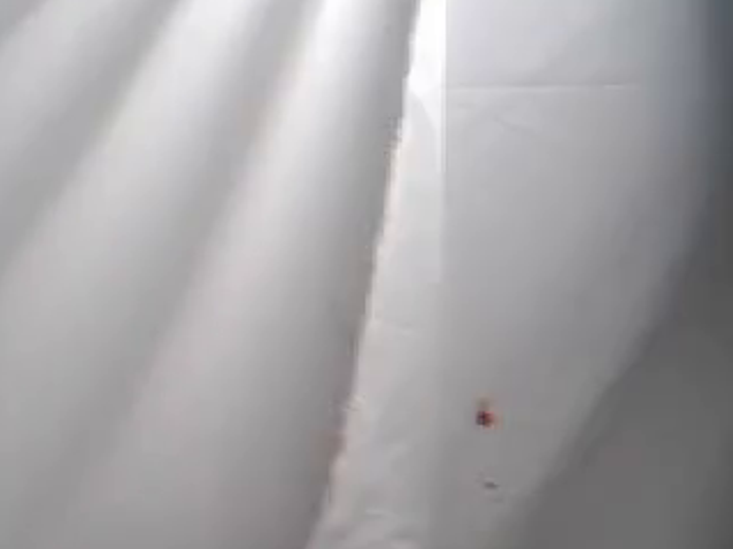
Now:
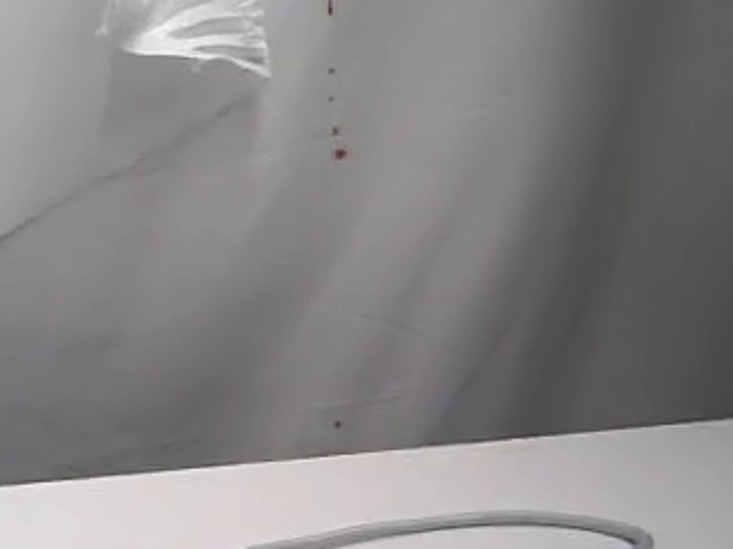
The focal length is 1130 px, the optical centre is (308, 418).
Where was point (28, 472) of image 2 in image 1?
out of view
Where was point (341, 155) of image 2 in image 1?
out of view
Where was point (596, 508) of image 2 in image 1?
out of view
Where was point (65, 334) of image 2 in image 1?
out of view
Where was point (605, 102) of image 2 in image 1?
out of view
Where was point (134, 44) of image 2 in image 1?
out of view
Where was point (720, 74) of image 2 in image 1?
out of view
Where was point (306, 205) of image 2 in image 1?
out of view
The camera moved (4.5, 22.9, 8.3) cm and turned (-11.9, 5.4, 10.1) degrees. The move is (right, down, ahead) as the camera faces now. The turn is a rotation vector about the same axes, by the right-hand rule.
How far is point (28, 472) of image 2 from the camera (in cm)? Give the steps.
Match in image 1: out of view, so can't triangulate
Depth: about 101.6 cm
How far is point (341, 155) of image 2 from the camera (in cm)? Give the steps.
Match in image 1: out of view, so can't triangulate
Depth: about 92.9 cm
